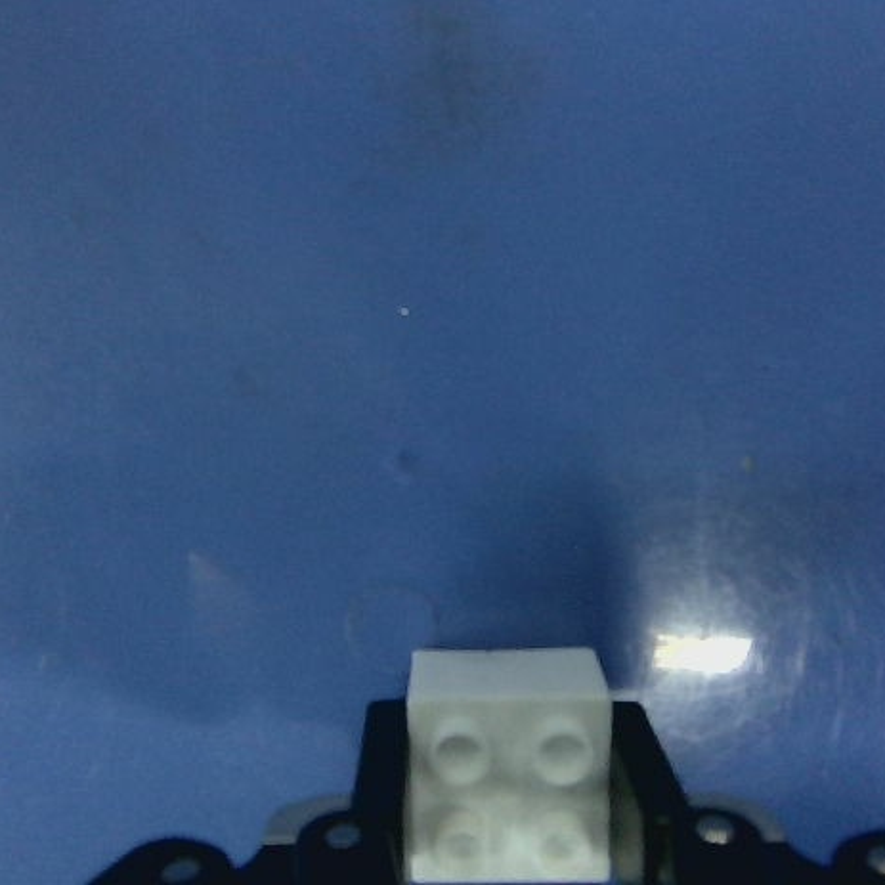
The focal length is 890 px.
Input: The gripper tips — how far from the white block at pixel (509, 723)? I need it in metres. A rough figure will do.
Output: 0.02 metres.
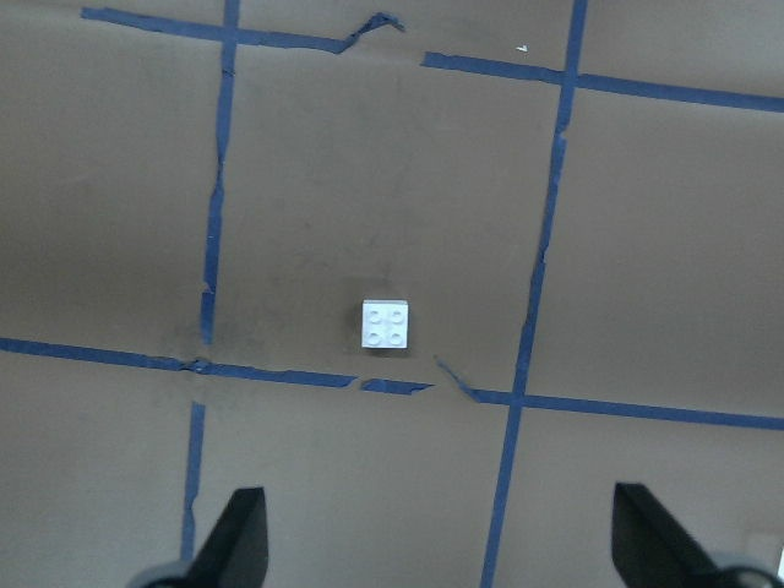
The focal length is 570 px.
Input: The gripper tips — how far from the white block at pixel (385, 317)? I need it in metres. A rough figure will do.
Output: 0.24 metres.
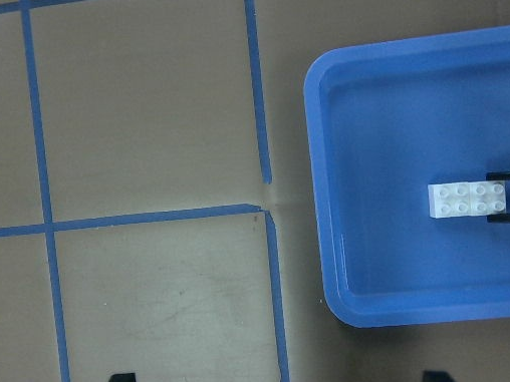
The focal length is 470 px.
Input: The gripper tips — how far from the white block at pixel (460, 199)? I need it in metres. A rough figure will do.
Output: 0.34 metres.
